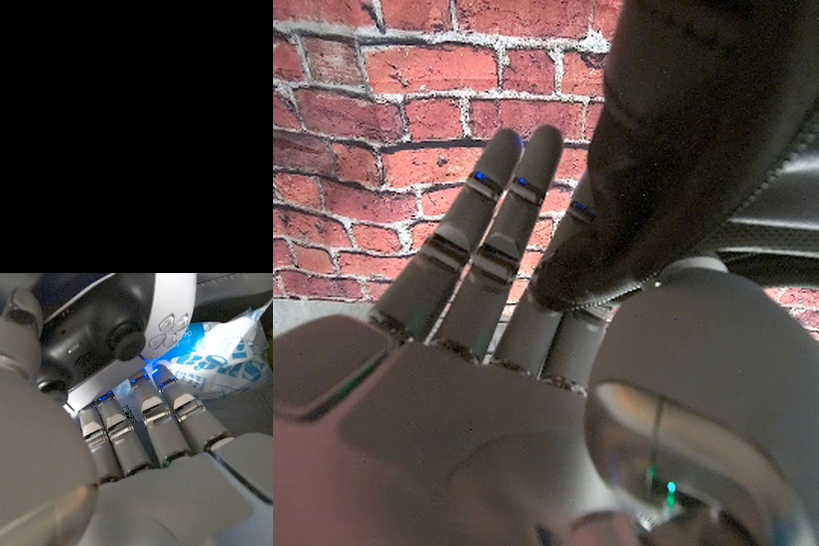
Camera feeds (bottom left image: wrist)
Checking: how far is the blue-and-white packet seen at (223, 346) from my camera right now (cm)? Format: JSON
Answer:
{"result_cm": 18.6}
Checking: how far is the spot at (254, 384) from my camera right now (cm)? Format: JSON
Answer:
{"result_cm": 20.9}
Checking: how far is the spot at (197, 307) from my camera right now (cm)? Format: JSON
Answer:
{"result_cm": 18.5}
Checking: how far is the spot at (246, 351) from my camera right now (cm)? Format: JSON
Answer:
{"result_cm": 19.5}
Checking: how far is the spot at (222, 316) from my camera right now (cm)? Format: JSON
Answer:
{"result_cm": 19.1}
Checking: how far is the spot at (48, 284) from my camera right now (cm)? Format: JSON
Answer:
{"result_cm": 13.8}
